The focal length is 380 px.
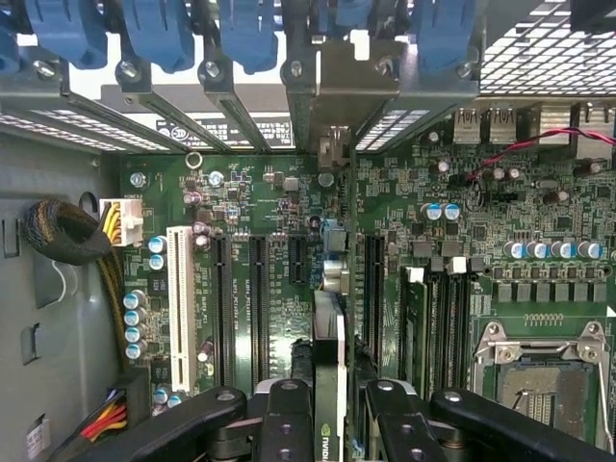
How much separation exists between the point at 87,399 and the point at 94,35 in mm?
171

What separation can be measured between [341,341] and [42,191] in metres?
0.134

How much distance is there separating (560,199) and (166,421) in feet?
0.664

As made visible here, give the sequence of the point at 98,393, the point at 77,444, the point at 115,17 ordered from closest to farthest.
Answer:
the point at 115,17, the point at 77,444, the point at 98,393

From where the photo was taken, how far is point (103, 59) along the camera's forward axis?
3.42 inches

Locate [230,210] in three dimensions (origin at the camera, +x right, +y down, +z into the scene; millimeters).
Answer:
(-41, -13, 203)

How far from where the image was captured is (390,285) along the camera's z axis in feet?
0.675

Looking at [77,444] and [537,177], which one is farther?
[537,177]

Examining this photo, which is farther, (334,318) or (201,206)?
(201,206)

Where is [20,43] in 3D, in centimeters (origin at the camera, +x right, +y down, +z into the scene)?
(-6.7, -4.5, 8.8)

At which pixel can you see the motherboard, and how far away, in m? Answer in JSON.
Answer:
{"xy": [261, 193], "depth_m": 0.202}

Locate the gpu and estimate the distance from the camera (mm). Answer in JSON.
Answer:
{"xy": [328, 336], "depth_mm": 122}

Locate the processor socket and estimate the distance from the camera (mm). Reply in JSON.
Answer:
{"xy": [543, 384], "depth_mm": 210}

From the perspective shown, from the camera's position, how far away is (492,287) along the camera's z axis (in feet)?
0.676

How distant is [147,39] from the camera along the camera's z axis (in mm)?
79

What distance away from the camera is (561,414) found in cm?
21.1

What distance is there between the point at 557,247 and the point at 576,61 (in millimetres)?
109

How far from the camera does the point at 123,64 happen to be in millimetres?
89

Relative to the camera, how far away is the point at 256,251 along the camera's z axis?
0.203 meters

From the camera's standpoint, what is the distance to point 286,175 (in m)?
0.202
